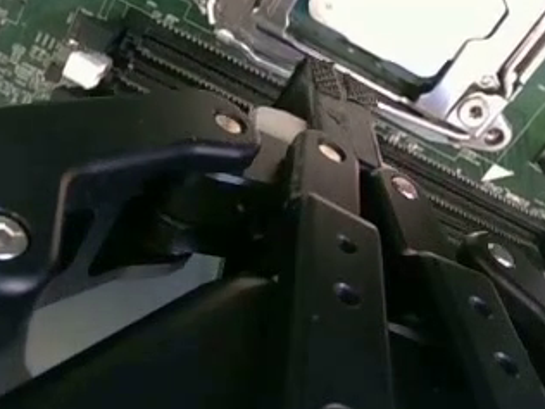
how far away is the spot at pixel x=30, y=235 from the camera in this shot
Answer:
73mm
please estimate depth for the spot at pixel x=440, y=116
Answer:
180mm
Please report the distance between the lens and the spot at pixel x=307, y=302.
Answer:
79mm
Taking depth into account, what's the distance between the spot at pixel x=440, y=116 and the spot at pixel x=111, y=240?
Answer:
108mm
Which is nearer to us in this shot, the spot at pixel x=111, y=240 or the spot at pixel x=456, y=225?
Answer:
the spot at pixel x=111, y=240
How far is the spot at pixel x=528, y=382 from where the picture was taken?
Answer:
83mm
How far from the spot at pixel x=371, y=352 is the spot at pixel x=30, y=235?
Answer:
39mm
How far from the camera would you say the spot at pixel x=371, y=352 is?
Answer:
76mm
